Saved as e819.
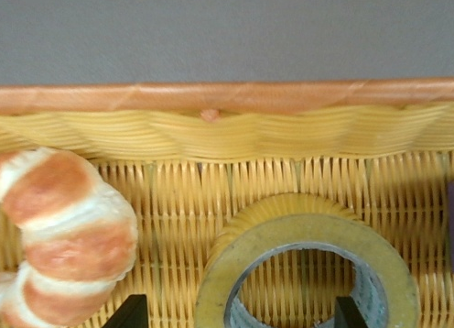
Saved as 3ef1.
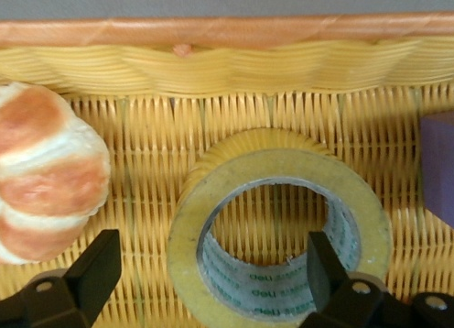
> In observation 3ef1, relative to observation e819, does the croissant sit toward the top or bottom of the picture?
top
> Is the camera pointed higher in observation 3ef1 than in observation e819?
no
